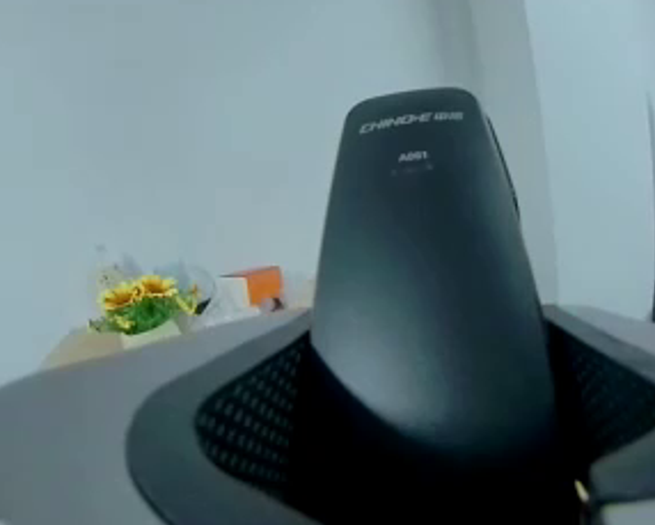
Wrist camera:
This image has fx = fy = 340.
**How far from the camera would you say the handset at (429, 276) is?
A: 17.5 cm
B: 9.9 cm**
B: 9.9 cm

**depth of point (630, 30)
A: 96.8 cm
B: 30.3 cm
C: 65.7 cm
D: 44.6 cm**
C: 65.7 cm

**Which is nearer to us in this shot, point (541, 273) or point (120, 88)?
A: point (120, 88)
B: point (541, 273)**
A: point (120, 88)

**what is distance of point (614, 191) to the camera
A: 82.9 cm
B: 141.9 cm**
A: 82.9 cm

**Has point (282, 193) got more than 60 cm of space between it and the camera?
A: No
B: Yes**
B: Yes

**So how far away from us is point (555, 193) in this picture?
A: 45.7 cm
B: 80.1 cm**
B: 80.1 cm

